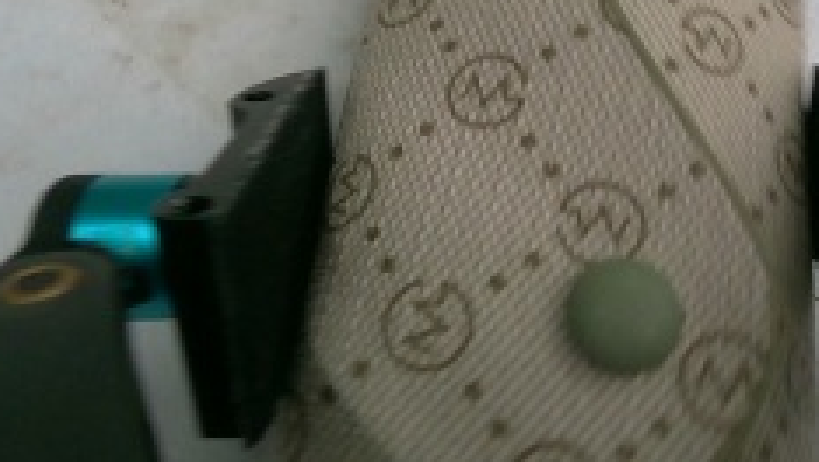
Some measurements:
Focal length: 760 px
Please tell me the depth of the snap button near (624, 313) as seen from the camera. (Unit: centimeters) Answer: 7.2
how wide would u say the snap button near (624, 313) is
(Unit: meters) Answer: 0.011
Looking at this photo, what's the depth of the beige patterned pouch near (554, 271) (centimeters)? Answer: 7.5
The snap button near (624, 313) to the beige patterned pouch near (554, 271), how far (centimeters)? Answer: 0.8
